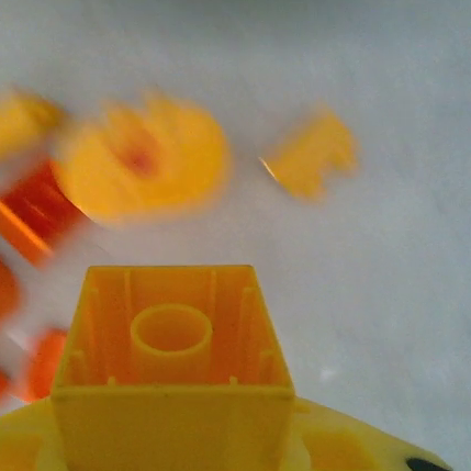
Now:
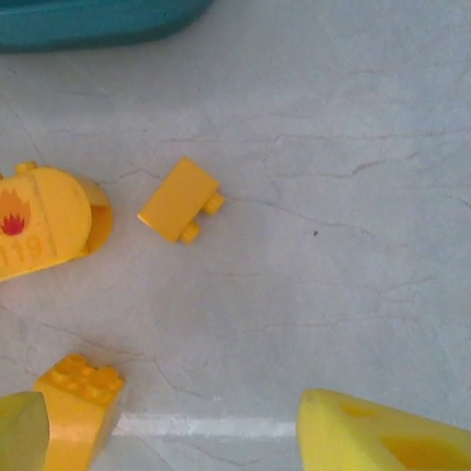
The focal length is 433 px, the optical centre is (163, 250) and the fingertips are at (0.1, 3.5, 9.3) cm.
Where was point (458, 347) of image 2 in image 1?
out of view
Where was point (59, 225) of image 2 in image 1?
[189, 165]
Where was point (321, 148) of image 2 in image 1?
[464, 116]
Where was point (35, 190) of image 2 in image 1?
[168, 125]
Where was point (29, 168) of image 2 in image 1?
[162, 101]
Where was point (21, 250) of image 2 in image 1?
[145, 189]
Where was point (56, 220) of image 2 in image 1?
[186, 158]
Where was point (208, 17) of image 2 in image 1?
out of view
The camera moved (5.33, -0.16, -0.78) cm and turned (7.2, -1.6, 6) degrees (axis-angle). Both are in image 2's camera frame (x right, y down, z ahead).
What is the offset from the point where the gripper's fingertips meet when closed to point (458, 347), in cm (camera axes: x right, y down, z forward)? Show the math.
In image 1: out of view, so can't triangulate
Depth by eye ~ 17.8 cm
Right of the camera ~ 12.3 cm
Down from the camera ~ 4.0 cm
From the fingertips = (right, down, depth) - fingertips = (12.3, 4.0, 17.8) - (0.1, 3.5, 9.3) = (12.2, 0.5, 8.5) cm
Between the fingers? no
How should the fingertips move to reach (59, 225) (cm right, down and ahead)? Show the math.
In image 1: (189, 165)
Lens distortion: small
Without the rotation = (189, 165) rotated by (-7.2, 1.6, -6) degrees = (195, 217)
Shift in x = 195 - 59 = 136 px
Pixels from centre = 195 - 163 = 32 px
Depth = (focal length * move right - pixels from centre * move ahead) / shift = (433 * 5.33 - 32 * (-0.78)) / 136 = (2307.89 - (-24.96)) / 136 = 2332.85 / 136 = 17.2 cm
Right of the camera = (x - centre x) * depth / focal length = (59 - 163) * 17.2 / 433 = -4.1 cm
Down from the camera = (y - centre y) * depth / focal length = (225 - 250) * 17.2 / 433 = -1.0 cm
From the fingertips = (right, down, depth) - fingertips = (-4.1, -1.0, 17.2) - (0.1, 3.5, 9.3) = (-4.2, -4.5, 7.9) cm
Between the fingers? no
